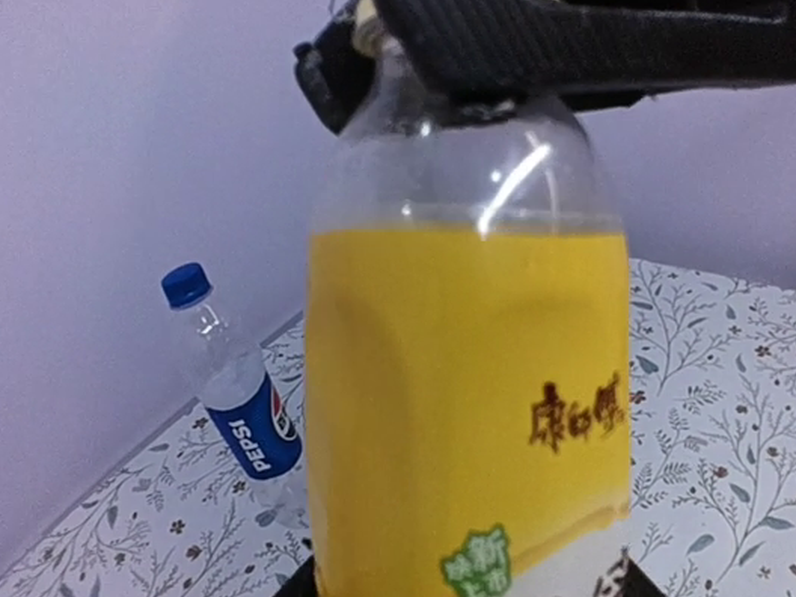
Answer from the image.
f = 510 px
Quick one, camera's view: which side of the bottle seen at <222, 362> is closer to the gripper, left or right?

Right

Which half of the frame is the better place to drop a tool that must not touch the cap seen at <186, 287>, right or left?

Right

